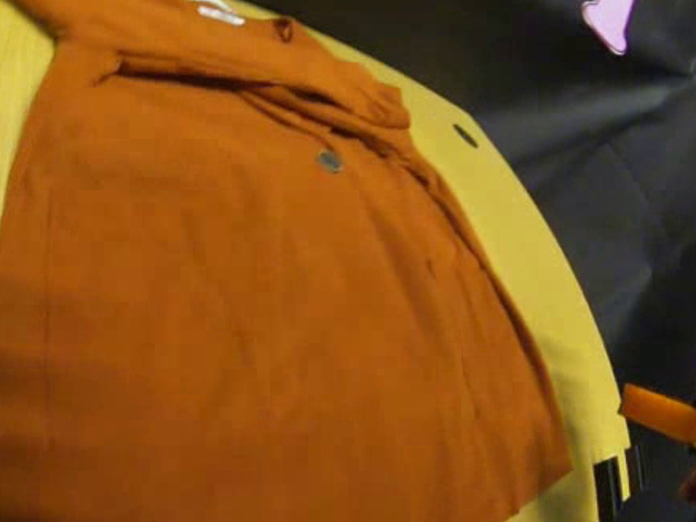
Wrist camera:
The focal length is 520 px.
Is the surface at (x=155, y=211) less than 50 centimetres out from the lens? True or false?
True
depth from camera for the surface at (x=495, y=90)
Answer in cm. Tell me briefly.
The estimated depth of the surface at (x=495, y=90) from the camera is 85.9 centimetres.
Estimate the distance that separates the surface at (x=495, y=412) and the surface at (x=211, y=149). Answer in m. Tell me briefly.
The straight-line distance between the surface at (x=495, y=412) and the surface at (x=211, y=149) is 0.247 metres.
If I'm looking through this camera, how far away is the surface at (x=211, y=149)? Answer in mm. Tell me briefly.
The camera sees the surface at (x=211, y=149) at a depth of 276 millimetres.
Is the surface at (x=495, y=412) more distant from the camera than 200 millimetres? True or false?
True
